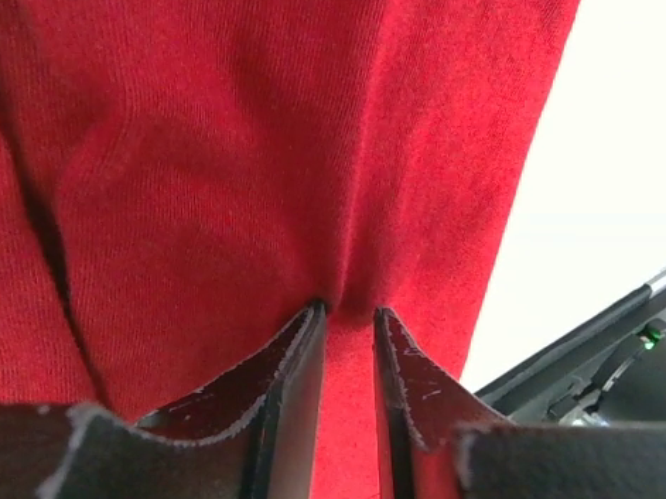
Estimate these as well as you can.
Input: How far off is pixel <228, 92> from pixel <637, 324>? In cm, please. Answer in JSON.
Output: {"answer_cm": 26.9}
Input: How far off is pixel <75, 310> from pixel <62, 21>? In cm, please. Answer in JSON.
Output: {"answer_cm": 5.3}
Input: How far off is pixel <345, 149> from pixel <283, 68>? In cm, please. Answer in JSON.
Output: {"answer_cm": 2.2}
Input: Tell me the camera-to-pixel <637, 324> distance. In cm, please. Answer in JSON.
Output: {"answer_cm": 28.7}
